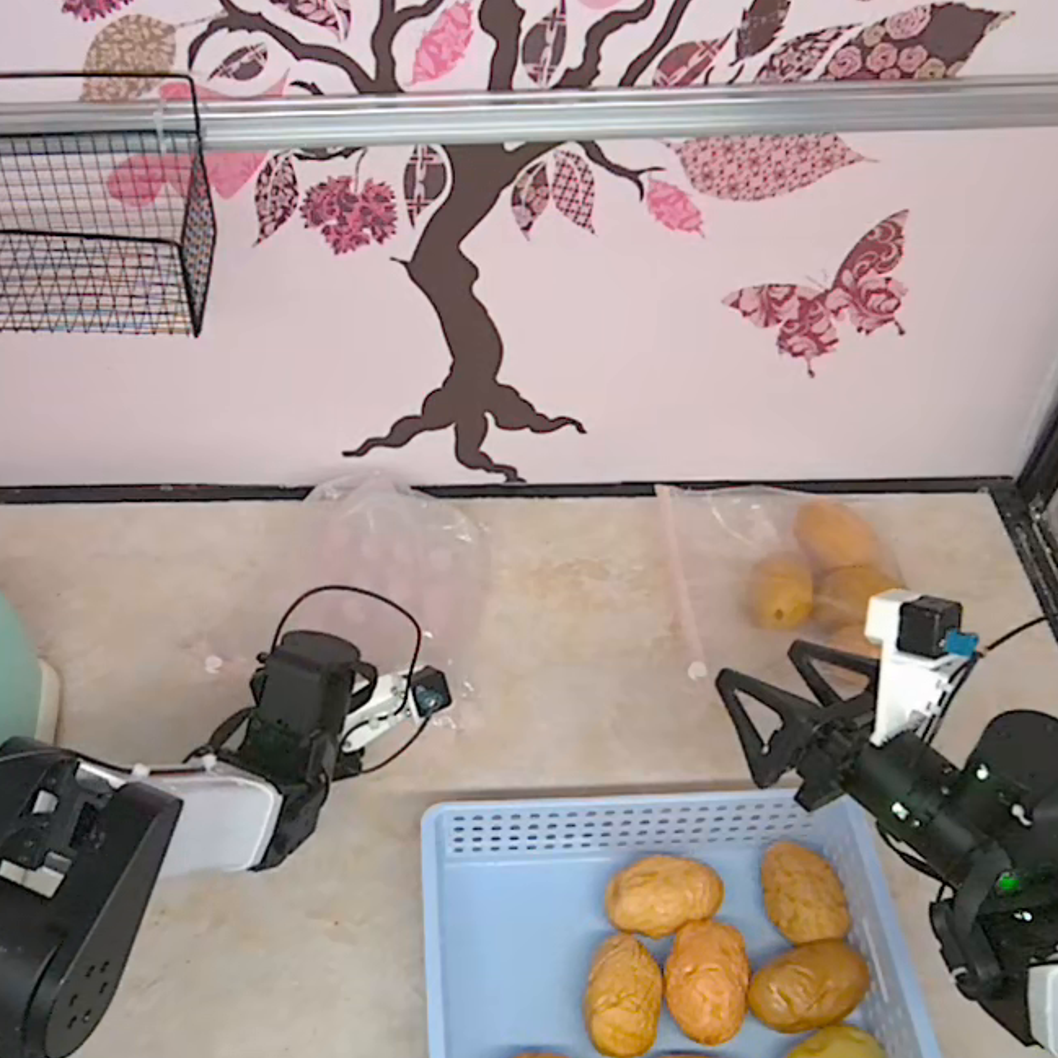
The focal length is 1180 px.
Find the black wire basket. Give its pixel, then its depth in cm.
(79, 233), 80.3 cm
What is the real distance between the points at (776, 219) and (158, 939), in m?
0.811
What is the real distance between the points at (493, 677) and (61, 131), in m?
0.577
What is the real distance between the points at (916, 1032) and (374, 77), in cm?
81.2
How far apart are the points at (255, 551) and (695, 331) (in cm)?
48.5
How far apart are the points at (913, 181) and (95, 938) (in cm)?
92.5
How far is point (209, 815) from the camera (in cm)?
66.1
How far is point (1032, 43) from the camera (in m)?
0.937
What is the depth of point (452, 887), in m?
0.951
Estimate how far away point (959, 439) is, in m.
1.236
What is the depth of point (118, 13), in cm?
89.7
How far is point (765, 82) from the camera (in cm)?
95.0
